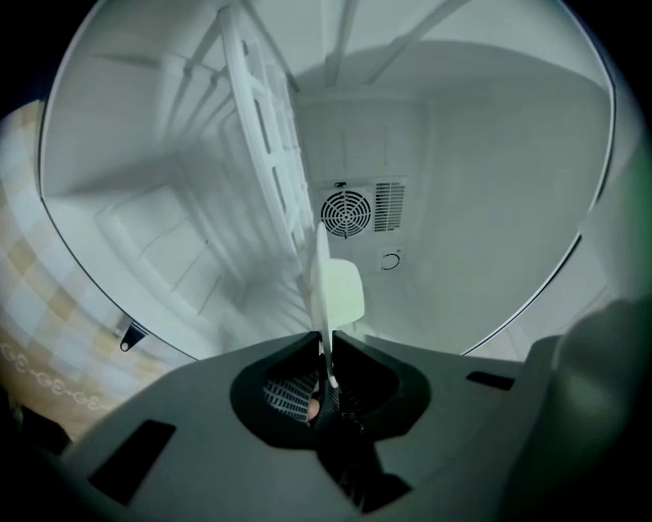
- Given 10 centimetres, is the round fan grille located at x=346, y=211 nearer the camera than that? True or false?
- false
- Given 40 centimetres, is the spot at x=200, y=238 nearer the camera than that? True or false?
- true
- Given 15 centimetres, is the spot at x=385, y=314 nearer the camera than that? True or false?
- false
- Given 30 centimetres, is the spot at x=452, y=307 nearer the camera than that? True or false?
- true
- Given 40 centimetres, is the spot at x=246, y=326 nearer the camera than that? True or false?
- true
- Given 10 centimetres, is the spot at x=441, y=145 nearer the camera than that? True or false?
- false
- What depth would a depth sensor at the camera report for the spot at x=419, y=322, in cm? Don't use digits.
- twenty-five centimetres
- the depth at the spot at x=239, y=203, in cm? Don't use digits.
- twenty-three centimetres
